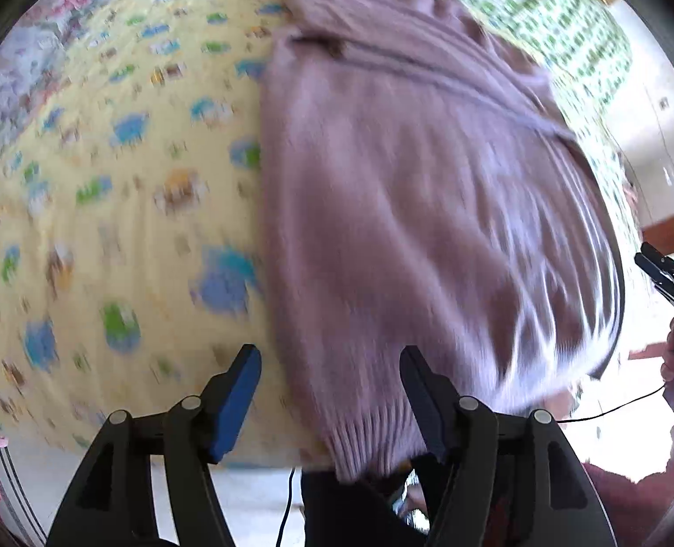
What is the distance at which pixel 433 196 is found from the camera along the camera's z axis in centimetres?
18.4

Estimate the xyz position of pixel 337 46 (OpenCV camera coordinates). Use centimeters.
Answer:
(0.2, -22.6, 20.0)

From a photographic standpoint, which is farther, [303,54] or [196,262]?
[303,54]

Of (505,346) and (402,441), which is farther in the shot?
(505,346)

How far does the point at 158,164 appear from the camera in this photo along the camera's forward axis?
0.140 metres

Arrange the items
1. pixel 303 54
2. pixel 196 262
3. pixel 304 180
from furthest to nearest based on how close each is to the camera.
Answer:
pixel 303 54 > pixel 304 180 > pixel 196 262

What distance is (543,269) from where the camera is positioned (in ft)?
0.700

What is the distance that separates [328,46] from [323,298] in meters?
0.257

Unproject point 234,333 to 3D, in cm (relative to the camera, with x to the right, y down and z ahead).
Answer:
(-5.4, 3.1, 13.4)

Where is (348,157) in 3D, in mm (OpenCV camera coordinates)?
(8, -81, 179)

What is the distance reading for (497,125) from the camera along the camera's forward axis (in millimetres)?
254

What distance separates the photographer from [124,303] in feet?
0.386

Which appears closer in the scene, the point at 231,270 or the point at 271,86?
the point at 231,270

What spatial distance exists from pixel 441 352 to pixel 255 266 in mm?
122

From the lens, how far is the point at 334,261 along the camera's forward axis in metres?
0.153

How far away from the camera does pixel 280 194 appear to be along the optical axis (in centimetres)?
15.6

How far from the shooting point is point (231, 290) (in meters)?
0.138

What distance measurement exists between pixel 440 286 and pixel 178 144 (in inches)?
7.89

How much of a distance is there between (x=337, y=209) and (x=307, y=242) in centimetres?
2.8

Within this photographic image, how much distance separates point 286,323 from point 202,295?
4.8cm

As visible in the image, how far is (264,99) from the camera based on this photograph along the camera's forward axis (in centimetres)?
17.5

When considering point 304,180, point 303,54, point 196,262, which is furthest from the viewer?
point 303,54

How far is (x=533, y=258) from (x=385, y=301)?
6.78 inches
